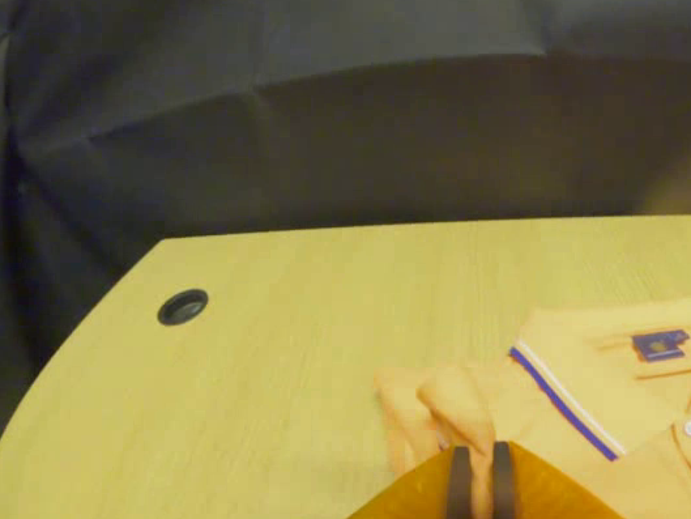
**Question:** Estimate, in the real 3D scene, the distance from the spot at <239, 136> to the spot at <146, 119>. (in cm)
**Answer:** About 17.0 centimetres

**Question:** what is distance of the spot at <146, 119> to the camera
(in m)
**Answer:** About 0.514 metres

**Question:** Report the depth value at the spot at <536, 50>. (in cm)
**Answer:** About 31.6 centimetres

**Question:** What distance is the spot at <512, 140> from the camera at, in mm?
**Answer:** About 375 millimetres

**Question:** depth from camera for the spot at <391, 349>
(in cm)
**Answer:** About 29.0 centimetres

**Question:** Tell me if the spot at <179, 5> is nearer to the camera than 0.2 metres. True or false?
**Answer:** False

